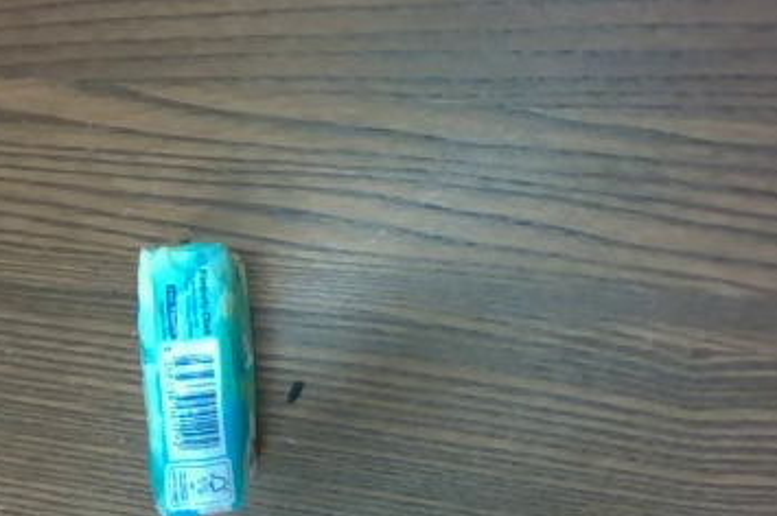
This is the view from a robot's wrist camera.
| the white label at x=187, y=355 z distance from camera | 19.1cm |
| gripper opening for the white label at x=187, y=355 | 1.5cm |
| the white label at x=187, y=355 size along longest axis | 3.2cm |
